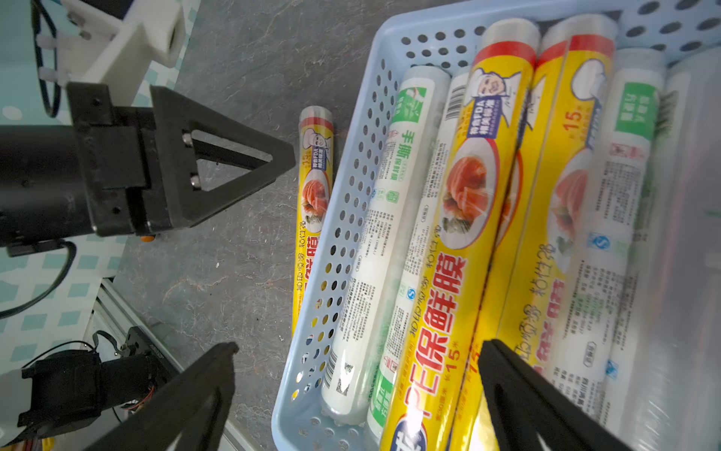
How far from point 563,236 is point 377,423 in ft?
0.601

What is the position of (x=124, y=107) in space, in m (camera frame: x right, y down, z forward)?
(-0.114, -0.052, 0.124)

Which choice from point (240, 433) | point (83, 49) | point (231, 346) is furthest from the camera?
point (240, 433)

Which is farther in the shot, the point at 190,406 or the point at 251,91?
the point at 251,91

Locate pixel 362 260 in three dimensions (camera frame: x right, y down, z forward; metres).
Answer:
(0.007, 0.034, 0.228)

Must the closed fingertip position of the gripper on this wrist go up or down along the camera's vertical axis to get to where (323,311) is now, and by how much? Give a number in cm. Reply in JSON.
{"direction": "down", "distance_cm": 2.6}

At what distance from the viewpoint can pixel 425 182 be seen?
8.80 inches

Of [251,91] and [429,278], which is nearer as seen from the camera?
[429,278]

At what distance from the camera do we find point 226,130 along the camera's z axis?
143 mm

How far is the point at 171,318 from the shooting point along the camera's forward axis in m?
0.434

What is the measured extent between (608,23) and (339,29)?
309 millimetres

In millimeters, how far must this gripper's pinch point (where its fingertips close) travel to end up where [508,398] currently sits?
51

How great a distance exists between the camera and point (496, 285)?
15.1 cm

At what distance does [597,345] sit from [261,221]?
0.363 m

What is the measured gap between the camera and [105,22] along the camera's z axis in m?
0.138

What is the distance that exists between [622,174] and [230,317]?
17.02 inches

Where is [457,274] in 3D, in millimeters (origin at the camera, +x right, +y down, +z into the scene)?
(63, 31, 155)

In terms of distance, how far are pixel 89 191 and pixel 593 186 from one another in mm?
272

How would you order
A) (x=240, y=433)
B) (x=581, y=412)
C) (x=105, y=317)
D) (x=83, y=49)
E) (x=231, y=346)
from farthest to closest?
(x=105, y=317) → (x=240, y=433) → (x=83, y=49) → (x=231, y=346) → (x=581, y=412)

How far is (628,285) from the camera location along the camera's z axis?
15.2cm

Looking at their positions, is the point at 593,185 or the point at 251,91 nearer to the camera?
the point at 593,185

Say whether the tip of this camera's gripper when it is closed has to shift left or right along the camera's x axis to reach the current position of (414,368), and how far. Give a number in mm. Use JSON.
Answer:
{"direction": "right", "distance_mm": 37}

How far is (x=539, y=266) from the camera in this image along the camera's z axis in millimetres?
142

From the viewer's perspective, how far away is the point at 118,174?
115 millimetres

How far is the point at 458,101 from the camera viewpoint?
0.212m

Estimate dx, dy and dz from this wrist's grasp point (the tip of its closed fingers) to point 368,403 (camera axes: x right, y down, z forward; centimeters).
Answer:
(1.1, 9.6, 12.1)
